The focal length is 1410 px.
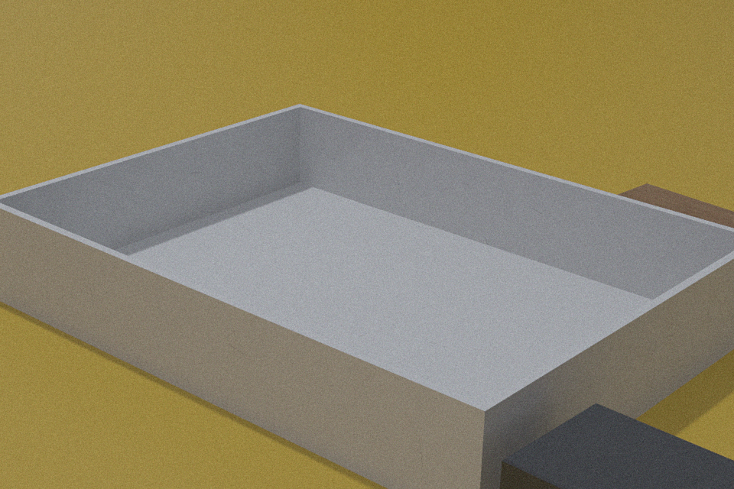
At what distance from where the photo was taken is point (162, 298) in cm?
56.6

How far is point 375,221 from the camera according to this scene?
2.431 ft

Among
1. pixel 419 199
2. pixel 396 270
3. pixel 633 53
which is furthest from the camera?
pixel 633 53

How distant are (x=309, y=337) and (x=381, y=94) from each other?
1.551 ft

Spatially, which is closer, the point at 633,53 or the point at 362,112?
the point at 362,112

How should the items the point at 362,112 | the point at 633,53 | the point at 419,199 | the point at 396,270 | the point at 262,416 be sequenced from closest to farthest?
the point at 262,416 < the point at 396,270 < the point at 419,199 < the point at 362,112 < the point at 633,53

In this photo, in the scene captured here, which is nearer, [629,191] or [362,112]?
[629,191]

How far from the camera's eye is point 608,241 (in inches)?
26.22

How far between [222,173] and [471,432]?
1.009 ft

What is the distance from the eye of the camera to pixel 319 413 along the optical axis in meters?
0.523

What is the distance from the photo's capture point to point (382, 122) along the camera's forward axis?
908 mm

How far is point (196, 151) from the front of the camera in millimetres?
723

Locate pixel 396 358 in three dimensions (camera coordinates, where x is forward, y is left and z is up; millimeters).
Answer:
(598, -12, -49)

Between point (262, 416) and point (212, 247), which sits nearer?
point (262, 416)

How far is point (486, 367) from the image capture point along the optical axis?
592 mm

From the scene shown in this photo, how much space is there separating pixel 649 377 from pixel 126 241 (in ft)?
0.912

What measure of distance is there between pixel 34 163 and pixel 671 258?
38.1 centimetres

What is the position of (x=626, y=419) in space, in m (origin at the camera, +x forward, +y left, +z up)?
(0.482, -0.089, -0.060)

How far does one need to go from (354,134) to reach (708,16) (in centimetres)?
55.6

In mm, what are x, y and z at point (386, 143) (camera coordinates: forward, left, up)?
(741, -10, 53)

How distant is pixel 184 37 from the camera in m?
1.096

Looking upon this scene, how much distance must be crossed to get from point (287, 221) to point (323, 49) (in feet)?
1.187

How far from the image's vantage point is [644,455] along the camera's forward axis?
46.1 cm
